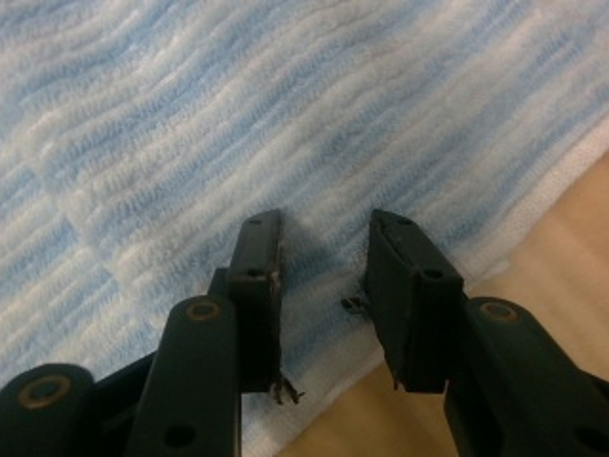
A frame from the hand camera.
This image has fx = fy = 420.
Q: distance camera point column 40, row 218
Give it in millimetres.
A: 116 millimetres
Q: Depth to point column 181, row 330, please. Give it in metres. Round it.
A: 0.06 metres
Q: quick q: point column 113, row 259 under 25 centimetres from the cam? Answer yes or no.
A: Yes
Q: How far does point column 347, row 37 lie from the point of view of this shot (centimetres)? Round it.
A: 12 centimetres
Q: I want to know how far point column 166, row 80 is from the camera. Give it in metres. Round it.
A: 0.12 metres
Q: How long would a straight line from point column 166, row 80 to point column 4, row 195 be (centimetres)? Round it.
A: 6 centimetres
